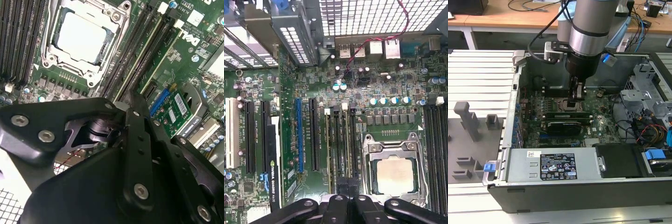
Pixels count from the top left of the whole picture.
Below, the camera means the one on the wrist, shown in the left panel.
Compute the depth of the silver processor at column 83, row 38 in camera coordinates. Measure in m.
0.191 m
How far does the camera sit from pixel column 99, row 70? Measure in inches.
8.4 in
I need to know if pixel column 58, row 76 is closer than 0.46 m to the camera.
yes
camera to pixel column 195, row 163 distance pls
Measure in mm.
105 mm
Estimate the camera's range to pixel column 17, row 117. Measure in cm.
7.6 cm
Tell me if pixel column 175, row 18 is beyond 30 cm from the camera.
no
